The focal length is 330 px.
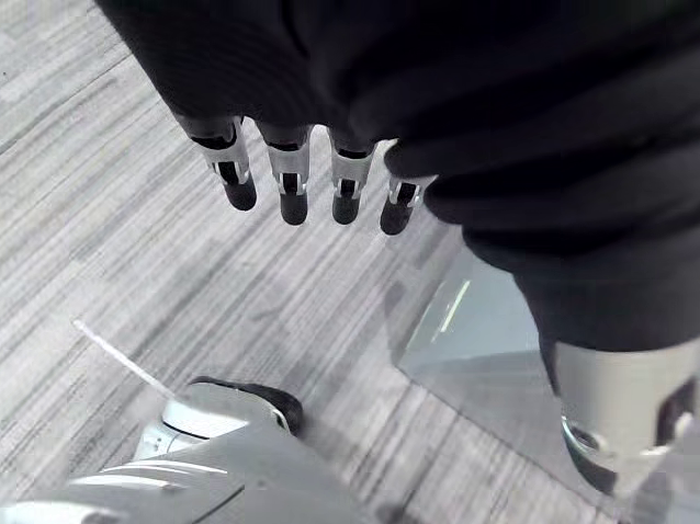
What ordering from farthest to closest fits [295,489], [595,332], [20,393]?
[20,393] > [295,489] > [595,332]

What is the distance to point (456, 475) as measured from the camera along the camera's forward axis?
54.4cm

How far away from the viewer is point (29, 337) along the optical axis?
52.4 centimetres

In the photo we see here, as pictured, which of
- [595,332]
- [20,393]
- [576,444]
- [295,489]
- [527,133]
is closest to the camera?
[527,133]

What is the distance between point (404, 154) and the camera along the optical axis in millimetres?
73

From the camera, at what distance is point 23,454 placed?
47.5 cm

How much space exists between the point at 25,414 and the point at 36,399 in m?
0.024

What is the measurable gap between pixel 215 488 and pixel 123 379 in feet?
1.522

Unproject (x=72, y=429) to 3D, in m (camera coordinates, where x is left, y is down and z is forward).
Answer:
(0.410, 0.248, 0.494)

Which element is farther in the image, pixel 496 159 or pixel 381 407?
pixel 381 407

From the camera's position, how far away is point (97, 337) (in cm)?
53.7

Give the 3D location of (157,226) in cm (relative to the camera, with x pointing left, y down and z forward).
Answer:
(34.0, -6.2, 60.2)

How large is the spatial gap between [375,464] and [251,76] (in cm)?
59.5

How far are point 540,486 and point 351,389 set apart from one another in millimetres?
369

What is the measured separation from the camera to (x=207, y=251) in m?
0.600

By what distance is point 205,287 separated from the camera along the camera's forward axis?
58.1 centimetres

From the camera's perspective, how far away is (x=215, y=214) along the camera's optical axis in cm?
62.0

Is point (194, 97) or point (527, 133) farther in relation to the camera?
point (194, 97)

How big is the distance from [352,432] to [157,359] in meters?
0.338

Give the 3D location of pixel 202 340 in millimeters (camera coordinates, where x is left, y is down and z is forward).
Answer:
(244, 131, 555)

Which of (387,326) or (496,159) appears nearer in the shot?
(496,159)

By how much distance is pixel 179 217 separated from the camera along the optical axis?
611mm

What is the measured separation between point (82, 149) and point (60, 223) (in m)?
0.144
